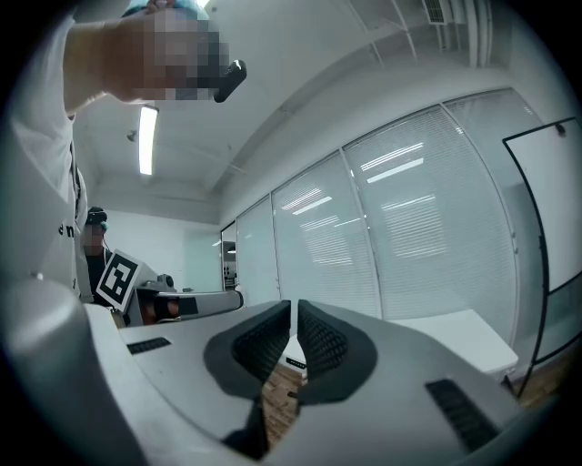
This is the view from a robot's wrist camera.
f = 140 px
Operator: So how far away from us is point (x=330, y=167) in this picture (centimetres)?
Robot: Depth: 131.3 centimetres.
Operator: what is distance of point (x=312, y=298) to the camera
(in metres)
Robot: I'd estimate 1.267 metres.
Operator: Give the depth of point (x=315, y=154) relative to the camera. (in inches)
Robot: Looks like 56.5 inches.
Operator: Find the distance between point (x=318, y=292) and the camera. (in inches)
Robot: Maybe 48.5 inches.
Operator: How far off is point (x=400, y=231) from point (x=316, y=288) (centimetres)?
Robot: Around 87.8 centimetres.
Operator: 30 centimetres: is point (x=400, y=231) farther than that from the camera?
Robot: yes
